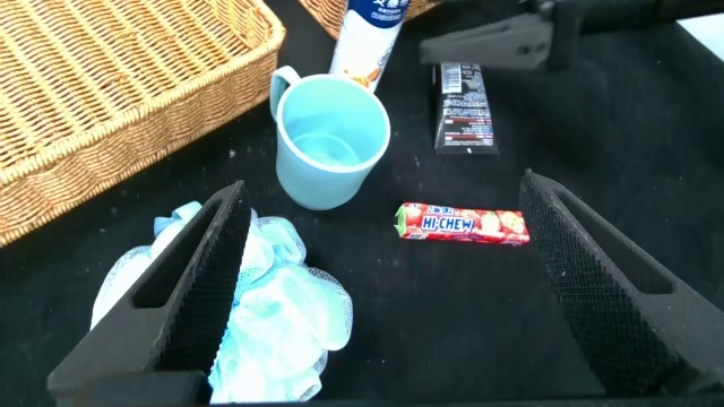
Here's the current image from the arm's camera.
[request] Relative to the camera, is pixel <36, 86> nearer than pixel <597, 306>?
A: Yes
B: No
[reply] B
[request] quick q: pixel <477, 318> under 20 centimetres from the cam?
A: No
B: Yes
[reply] A
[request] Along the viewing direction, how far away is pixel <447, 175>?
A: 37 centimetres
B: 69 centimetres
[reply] A
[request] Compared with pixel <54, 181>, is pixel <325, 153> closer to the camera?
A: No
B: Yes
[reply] A
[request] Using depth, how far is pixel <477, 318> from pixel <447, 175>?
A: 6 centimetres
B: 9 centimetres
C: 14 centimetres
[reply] C
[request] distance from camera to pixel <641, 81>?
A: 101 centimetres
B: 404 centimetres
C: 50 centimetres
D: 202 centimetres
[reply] C
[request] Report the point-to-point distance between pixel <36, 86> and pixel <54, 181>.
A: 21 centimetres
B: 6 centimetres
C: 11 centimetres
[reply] C
